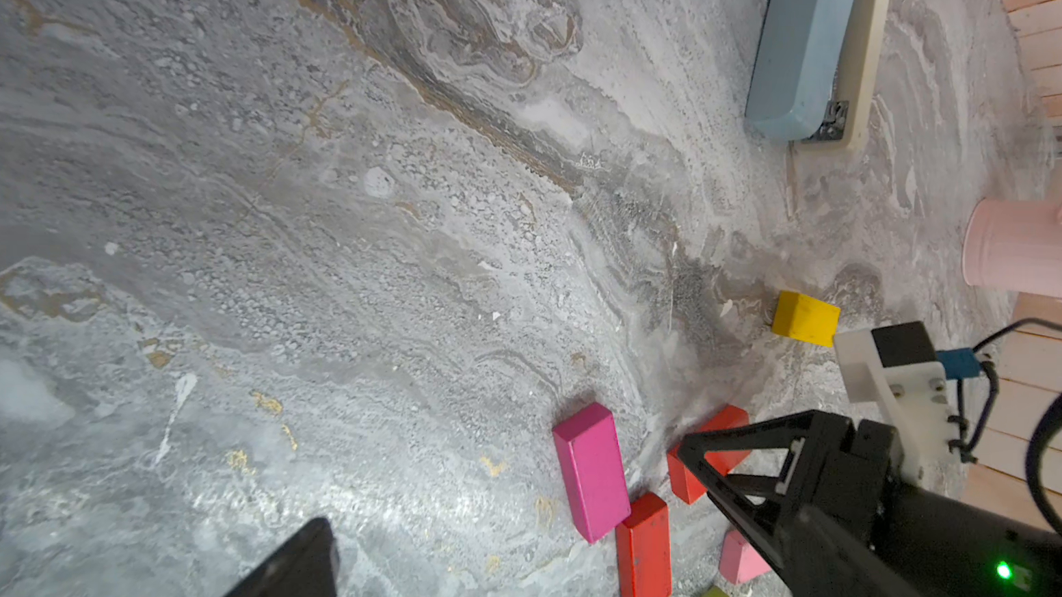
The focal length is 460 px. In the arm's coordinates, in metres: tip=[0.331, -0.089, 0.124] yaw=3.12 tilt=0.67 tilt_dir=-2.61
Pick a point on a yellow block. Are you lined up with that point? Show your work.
Yellow block: at (805, 316)
Going straight down, the gripper lands at: (413, 372)
Error right in the image ≈ 0.250 m
Error up in the image ≈ -0.008 m, ignoring height (the point only appears above the landing spot because of the viewpoint)
Image right, in the arm's axes = (cos(yaw), sin(yaw)) = (cos(3.12), sin(3.12)) = (-1.000, 0.022)
Image up, in the arm's axes = (-sin(yaw), cos(yaw)) = (-0.022, -1.000)
Move = error right × image right + error up × image up = 0.250 × (-1.000, 0.022) + (-0.008) × (-0.022, -1.000) = (-0.250, 0.013) m
Goal = tip + move = (0.331, -0.089) + (-0.250, 0.013) = (0.081, -0.076) m
Length of the move = √((-0.250)² + 0.013²) = 0.250 m
Lined up (within 0.02 m)? 0.250 ≥ 0.02, so no
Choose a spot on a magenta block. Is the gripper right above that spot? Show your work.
Magenta block: at (586, 433)
Going straight down, the gripper lands at: (413, 372)
Error right in the image ≈ 0.076 m
Error up in the image ≈ -0.039 m
Image right, in the arm's axes = (cos(yaw), sin(yaw)) = (cos(3.12), sin(3.12)) = (-1.000, 0.022)
Image up, in the arm's axes = (-sin(yaw), cos(yaw)) = (-0.022, -1.000)
Move = error right × image right + error up × image up = 0.076 × (-1.000, 0.022) + (-0.039) × (-0.022, -1.000) = (-0.075, 0.041) m
Goal = tip + move = (0.331, -0.089) + (-0.075, 0.041) = (0.256, -0.048) m
Length of the move = √((-0.075)² + 0.041²) = 0.085 m
Lined up (within 0.02 m)? 0.085 ≥ 0.02, so no
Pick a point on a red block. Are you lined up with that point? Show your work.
Red block: at (645, 530)
Going straight down, the gripper lands at: (413, 372)
Error right in the image ≈ 0.116 m
Error up in the image ≈ -0.103 m
Image right, in the arm's axes = (cos(yaw), sin(yaw)) = (cos(3.12), sin(3.12)) = (-1.000, 0.022)
Image up, in the arm's axes = (-sin(yaw), cos(yaw)) = (-0.022, -1.000)
Move = error right × image right + error up × image up = 0.116 × (-1.000, 0.022) + (-0.103) × (-0.022, -1.000) = (-0.114, 0.106) m
Goal = tip + move = (0.331, -0.089) + (-0.114, 0.106) = (0.217, 0.017) m
Length of the move = √((-0.114)² + 0.106²) = 0.156 m
Lined up (within 0.02 m)? 0.156 ≥ 0.02, so no
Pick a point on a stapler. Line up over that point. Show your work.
Stapler: at (823, 26)
Going straight down, the gripper lands at: (413, 372)
Error right in the image ≈ 0.207 m
Error up in the image ≈ 0.149 m
Image right, in the arm's axes = (cos(yaw), sin(yaw)) = (cos(3.12), sin(3.12)) = (-1.000, 0.022)
Image up, in the arm's axes = (-sin(yaw), cos(yaw)) = (-0.022, -1.000)
Move = error right × image right + error up × image up = 0.207 × (-1.000, 0.022) + 0.149 × (-0.022, -1.000) = (-0.210, -0.144) m
Goal = tip + move = (0.331, -0.089) + (-0.210, -0.144) = (0.121, -0.233) m
Length of the move = √((-0.210)² + (-0.144)²) = 0.255 m
Lined up before the move (within 0.02 m)? 0.255 ≥ 0.02, so no
